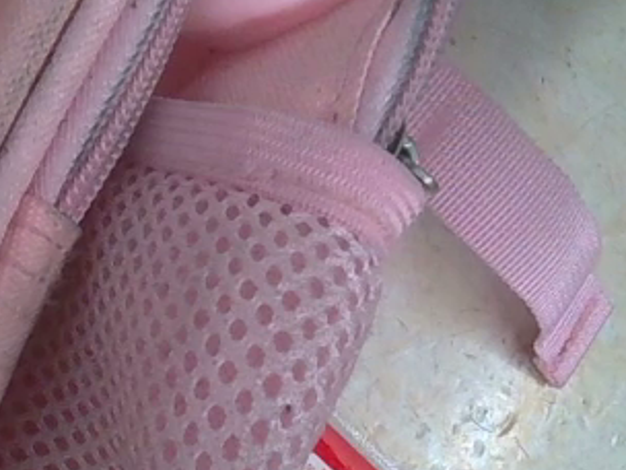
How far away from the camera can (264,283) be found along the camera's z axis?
107 millimetres

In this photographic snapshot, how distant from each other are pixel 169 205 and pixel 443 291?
0.10m

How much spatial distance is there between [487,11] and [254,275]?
13.3 centimetres

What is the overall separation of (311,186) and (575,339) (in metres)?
0.11

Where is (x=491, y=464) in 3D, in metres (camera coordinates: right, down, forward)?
(0.044, 0.057, 0.203)

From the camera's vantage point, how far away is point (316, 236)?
111 mm

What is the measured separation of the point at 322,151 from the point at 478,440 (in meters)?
0.12

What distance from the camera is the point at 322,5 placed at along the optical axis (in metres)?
0.13

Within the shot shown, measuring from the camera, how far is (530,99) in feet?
0.71

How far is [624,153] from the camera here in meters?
0.22

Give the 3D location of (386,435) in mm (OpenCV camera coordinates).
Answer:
(17, 48, 194)

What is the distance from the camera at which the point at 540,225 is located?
19.4cm

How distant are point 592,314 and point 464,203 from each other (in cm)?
4.6

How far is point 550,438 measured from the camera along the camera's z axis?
0.687 feet

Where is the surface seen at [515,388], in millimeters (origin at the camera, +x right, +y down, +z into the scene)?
(50, 38, 207)

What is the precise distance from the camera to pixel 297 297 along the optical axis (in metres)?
0.11

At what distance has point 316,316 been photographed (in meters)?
0.11
